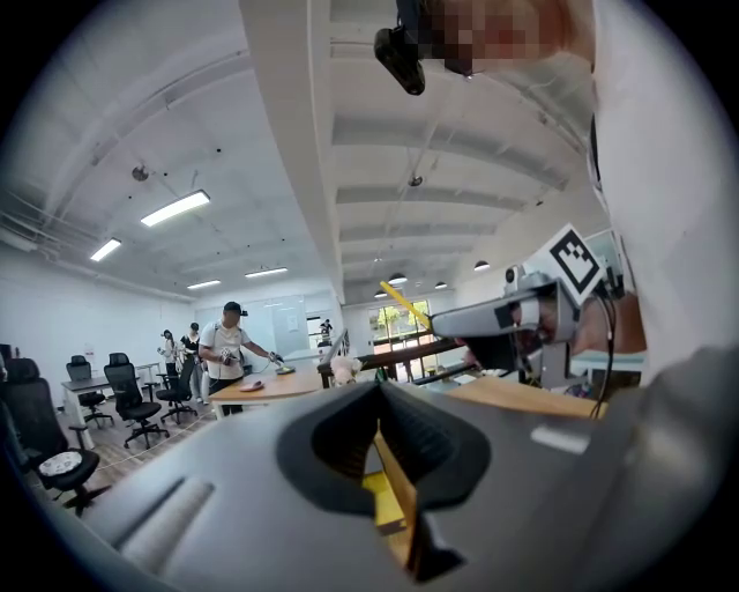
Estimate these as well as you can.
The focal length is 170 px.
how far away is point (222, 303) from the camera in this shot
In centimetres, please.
470.6 cm

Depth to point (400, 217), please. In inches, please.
175.0 in

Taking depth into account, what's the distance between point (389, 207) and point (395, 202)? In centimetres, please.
19.9 cm

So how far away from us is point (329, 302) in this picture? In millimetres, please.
5528 mm

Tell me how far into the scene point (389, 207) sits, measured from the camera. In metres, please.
3.920 m

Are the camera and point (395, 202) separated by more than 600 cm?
no

